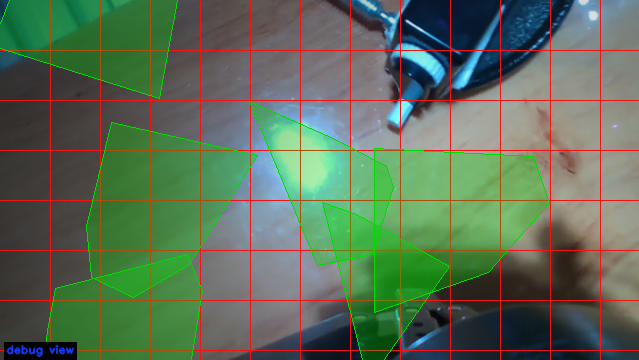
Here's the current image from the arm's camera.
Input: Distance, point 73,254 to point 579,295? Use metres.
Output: Roughly 0.352 meters
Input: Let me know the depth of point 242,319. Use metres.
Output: Roughly 0.346 meters
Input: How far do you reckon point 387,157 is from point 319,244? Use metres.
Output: Roughly 0.078 meters
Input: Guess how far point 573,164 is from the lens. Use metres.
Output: Roughly 0.345 meters
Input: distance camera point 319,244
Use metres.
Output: Roughly 0.347 meters
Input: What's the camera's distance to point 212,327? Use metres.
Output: Roughly 0.346 meters
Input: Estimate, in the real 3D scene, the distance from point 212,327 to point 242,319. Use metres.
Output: Roughly 0.021 meters
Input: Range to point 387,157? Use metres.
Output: Roughly 0.349 meters
